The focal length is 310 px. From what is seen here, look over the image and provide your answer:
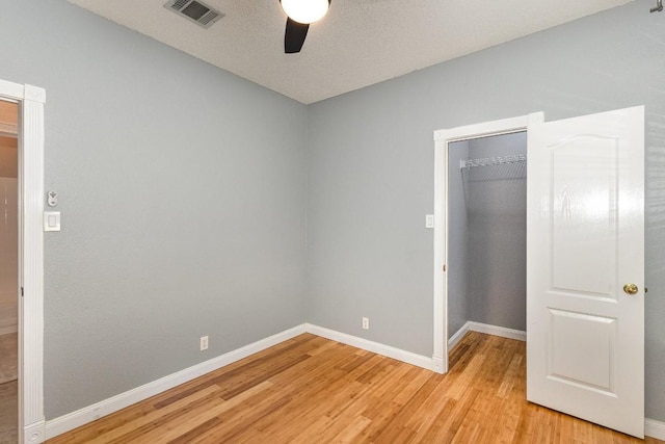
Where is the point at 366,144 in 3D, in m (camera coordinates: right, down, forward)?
(0.37, -0.85, 3.40)

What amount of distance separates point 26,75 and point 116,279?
1.40 metres

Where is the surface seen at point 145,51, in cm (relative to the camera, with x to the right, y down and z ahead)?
(-146, -133, 245)

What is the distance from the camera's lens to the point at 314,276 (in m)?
3.87

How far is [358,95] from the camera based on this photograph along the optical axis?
11.3 ft

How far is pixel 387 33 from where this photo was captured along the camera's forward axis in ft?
7.89

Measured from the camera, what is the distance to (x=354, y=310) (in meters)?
3.51

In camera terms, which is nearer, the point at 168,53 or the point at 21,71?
the point at 21,71

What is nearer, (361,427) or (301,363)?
(361,427)

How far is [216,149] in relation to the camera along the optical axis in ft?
9.67

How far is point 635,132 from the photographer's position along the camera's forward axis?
196 centimetres

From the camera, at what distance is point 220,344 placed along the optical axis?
2.99 meters

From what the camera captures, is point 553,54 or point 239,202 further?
point 239,202

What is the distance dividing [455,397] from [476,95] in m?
2.50

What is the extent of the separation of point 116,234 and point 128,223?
0.37 ft

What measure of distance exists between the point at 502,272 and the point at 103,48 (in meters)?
4.50

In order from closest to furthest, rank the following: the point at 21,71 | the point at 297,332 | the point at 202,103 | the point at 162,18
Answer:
the point at 21,71 → the point at 162,18 → the point at 202,103 → the point at 297,332

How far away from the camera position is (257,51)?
267 centimetres

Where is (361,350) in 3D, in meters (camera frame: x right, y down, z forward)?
(0.31, 1.38, 3.37)

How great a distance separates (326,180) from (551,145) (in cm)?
221

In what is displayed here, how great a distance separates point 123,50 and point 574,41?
3.31m

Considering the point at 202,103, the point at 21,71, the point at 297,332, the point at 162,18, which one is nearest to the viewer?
the point at 21,71

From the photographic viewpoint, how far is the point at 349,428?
211cm
